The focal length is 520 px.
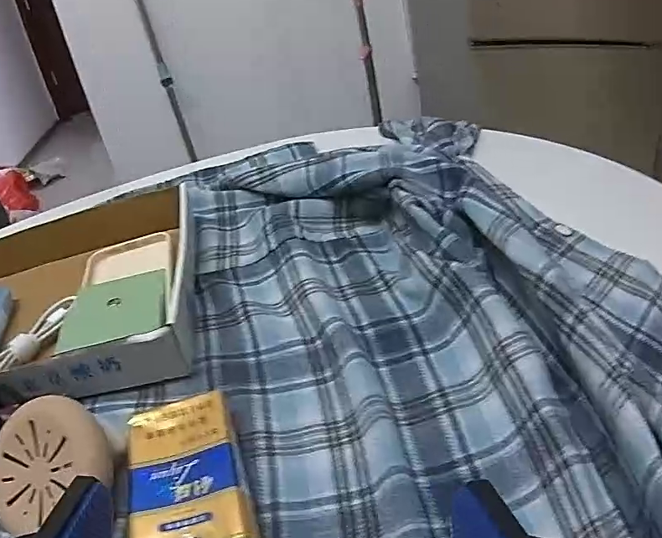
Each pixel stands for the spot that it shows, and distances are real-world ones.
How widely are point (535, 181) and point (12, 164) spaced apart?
11.365 feet

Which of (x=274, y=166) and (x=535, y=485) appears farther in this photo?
(x=274, y=166)

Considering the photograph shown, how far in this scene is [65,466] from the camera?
20.5 centimetres

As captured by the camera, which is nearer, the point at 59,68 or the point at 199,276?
the point at 199,276

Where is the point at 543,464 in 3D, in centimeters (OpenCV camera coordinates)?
(9.6, 8.2, 20.2)

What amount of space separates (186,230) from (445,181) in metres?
0.179

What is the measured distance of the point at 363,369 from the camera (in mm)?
261

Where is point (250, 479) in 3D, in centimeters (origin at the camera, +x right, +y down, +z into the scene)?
(-3.7, 9.8, 22.5)

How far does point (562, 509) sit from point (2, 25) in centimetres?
418.4

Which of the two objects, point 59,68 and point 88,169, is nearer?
point 88,169

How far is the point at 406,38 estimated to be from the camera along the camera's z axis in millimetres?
1378

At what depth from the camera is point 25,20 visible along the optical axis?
3.222m

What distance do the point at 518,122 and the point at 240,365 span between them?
3.182ft

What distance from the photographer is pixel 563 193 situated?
409 millimetres

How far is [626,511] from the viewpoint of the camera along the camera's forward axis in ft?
0.592

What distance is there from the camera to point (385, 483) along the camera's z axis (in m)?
0.209

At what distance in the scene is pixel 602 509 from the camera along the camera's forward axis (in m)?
0.179

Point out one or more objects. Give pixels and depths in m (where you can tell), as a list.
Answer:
- round white table (655, 206): 0.383 m
- blue plaid cloth (446, 332): 0.287 m
- cardboard box (186, 290)
- round tan silicone disc (48, 462): 0.210 m
- coiled white cable (27, 344)
